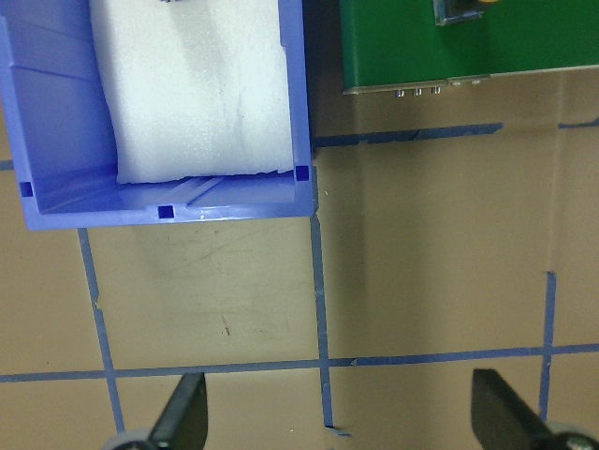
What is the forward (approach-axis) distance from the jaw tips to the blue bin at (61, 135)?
Looking down the gripper's axis, the fingertips are behind the blue bin at (61, 135) by 18.0 centimeters.

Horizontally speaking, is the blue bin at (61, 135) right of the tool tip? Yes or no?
no

